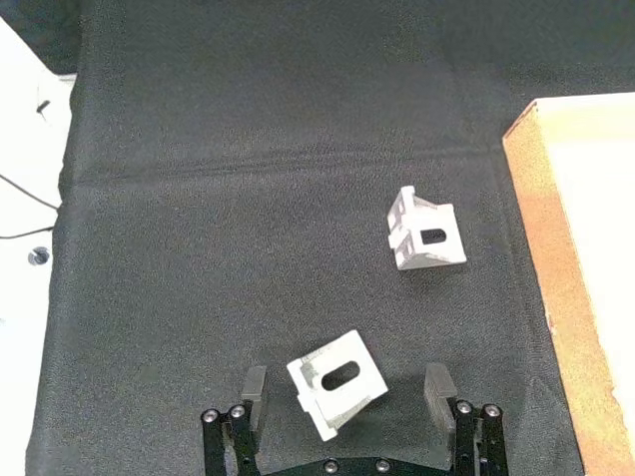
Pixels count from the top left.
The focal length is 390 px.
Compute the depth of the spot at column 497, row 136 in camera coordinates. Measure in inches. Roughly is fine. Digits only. 10
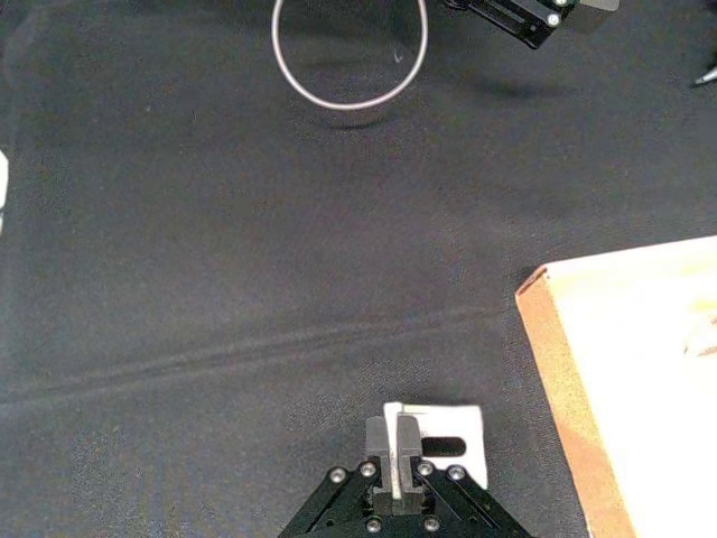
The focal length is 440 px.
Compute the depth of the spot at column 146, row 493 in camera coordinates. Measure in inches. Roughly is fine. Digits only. 8
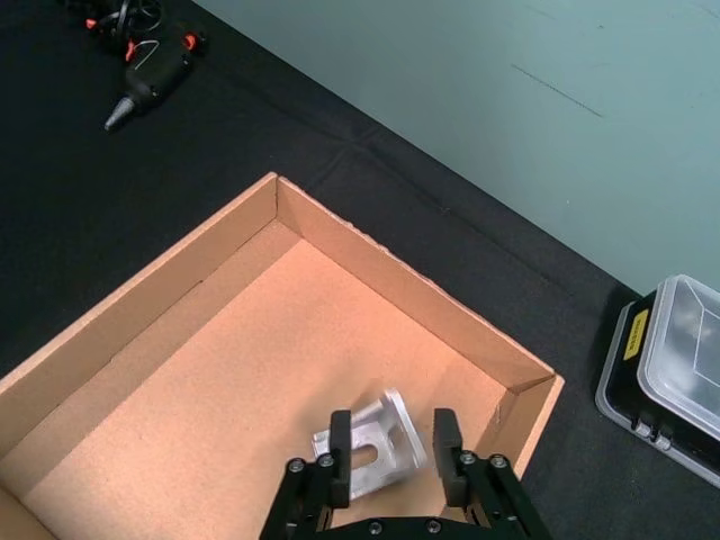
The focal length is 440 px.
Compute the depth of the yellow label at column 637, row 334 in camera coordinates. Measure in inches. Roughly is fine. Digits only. 11
